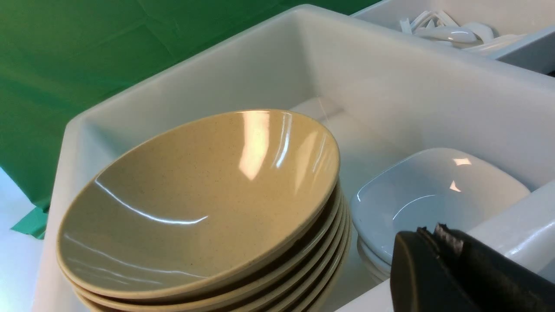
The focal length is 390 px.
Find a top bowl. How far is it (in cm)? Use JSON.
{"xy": [203, 203], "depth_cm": 38.2}
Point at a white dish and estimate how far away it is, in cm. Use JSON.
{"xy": [444, 187], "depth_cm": 35.1}
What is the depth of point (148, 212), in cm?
35.6
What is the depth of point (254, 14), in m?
0.649
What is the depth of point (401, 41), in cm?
41.5
